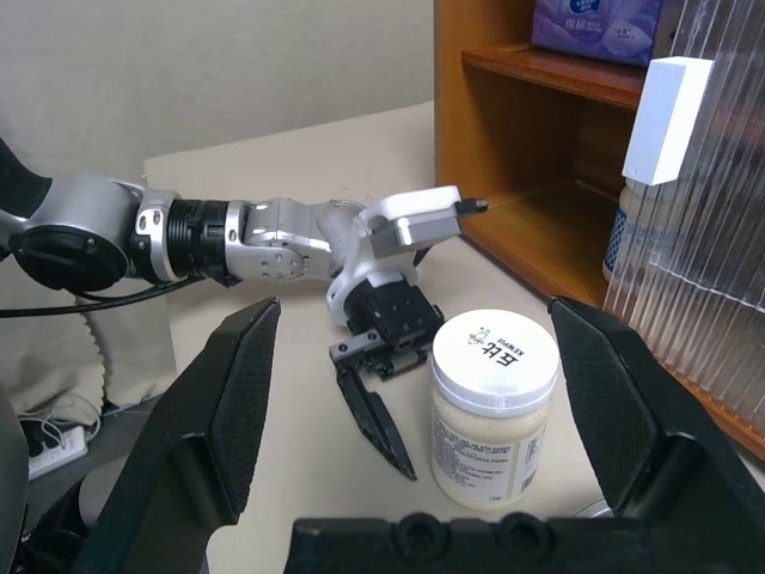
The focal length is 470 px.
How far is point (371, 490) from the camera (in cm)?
25.9
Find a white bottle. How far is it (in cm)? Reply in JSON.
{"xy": [495, 359], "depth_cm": 20.1}
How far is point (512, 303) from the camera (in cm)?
36.8
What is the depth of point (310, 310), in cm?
38.9
